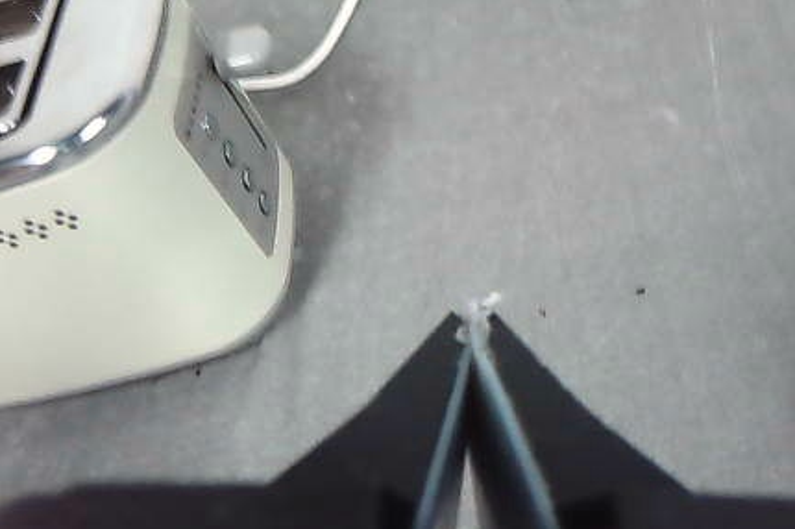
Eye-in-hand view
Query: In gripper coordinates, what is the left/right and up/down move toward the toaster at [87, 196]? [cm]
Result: The sideways and vertical offset from the gripper's axis to the toaster at [87, 196] is 16.4 cm to the left and 6.4 cm down.
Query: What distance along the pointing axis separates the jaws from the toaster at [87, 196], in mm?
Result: Roughly 203 mm ahead of the tips.
